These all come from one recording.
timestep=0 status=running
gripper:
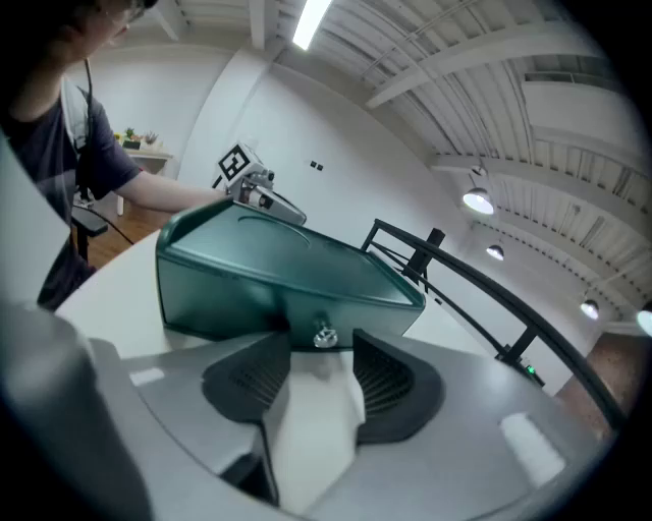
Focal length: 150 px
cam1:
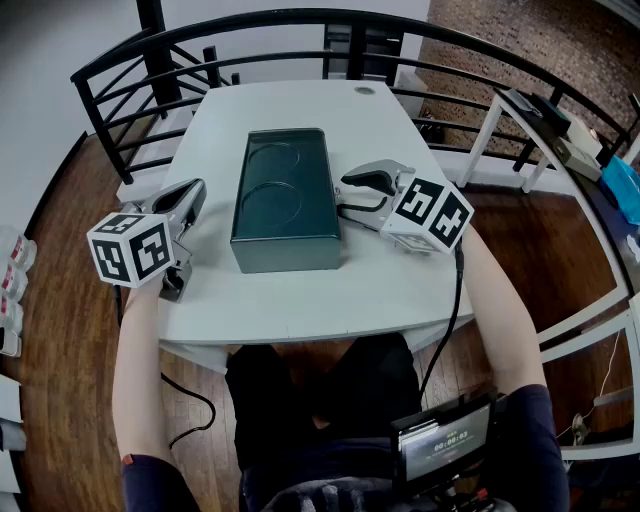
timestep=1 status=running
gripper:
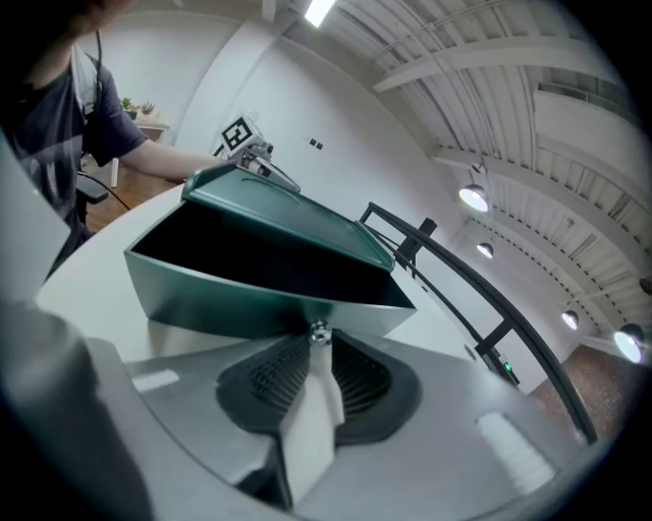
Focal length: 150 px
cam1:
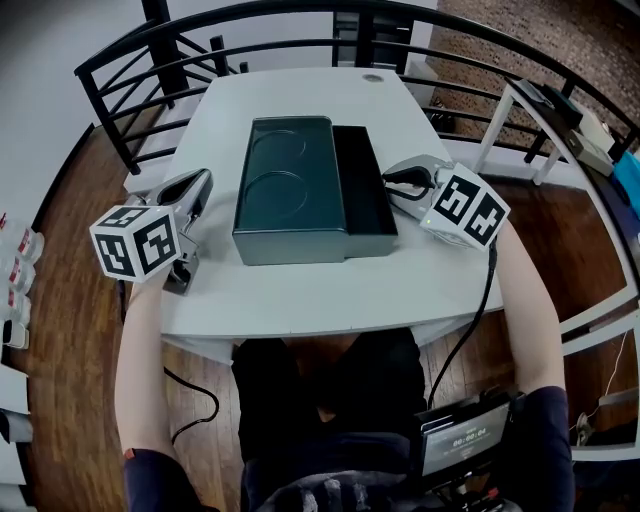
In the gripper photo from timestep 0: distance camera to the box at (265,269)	9.6 cm
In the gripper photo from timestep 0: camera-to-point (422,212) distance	250.4 cm
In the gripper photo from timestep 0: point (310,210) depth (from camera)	213.2 cm
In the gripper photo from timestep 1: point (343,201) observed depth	226.8 cm
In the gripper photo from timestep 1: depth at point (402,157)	202.9 cm
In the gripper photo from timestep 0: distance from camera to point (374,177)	209.9 cm
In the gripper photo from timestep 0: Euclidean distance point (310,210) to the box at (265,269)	216.0 cm
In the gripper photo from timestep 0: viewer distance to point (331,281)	12.1 cm
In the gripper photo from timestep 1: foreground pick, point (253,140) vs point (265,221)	Point (265,221)
